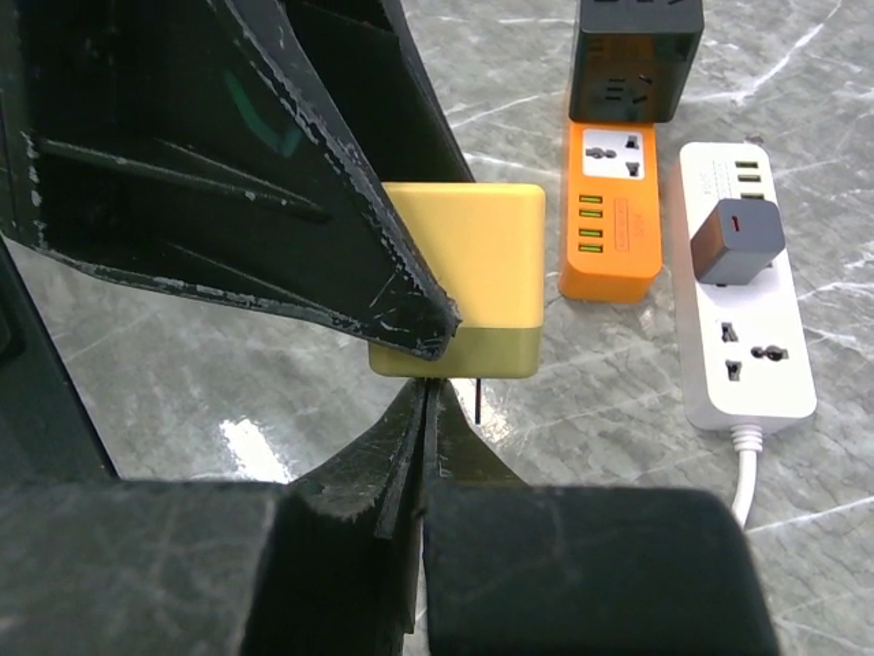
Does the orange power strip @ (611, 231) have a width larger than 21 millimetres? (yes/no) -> Yes.
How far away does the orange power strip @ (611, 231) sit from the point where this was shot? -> 28.4 centimetres.
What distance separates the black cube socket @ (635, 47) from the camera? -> 26.3 centimetres, roughly.
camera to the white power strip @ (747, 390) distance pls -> 24.7 centimetres from the camera.
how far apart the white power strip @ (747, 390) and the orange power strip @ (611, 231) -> Somewhere around 10.2 centimetres.
